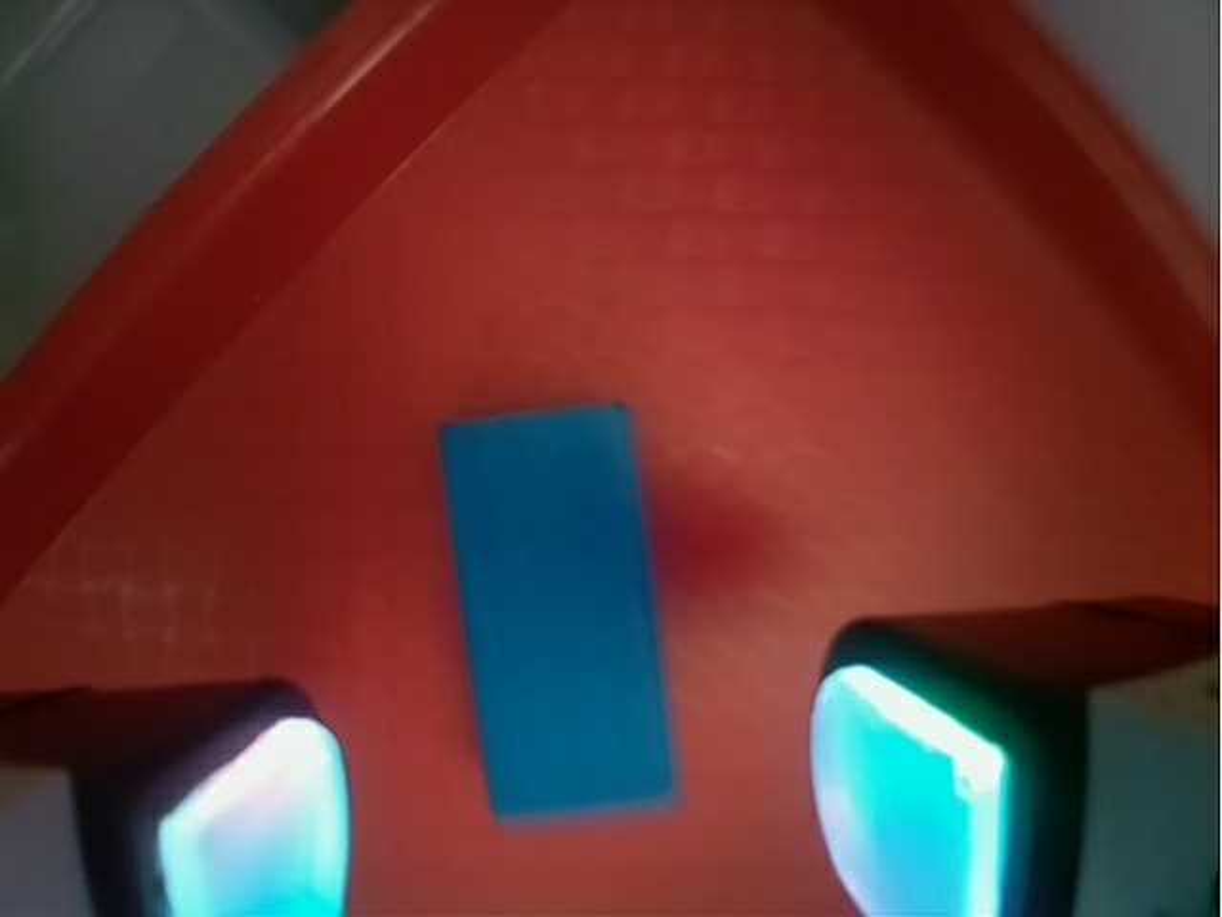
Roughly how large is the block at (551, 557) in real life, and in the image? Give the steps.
True size ≈ 7.0 cm
Opposite edges: (533, 414), (584, 810)
Size in pixels = √((584 - 533)² + (810 - 414)²) = 399 px
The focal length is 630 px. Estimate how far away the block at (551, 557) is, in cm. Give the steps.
Depth = focal length · true size / size in pixels = 630 · 7.0 / 399 = 11.1 cm
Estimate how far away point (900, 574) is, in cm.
13.4
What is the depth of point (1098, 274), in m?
0.134
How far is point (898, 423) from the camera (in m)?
0.135
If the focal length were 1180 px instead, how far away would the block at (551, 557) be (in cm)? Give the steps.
Depth = focal length · true size / size in pixels = 1180 · 7.0 / 399 = 20.7 cm
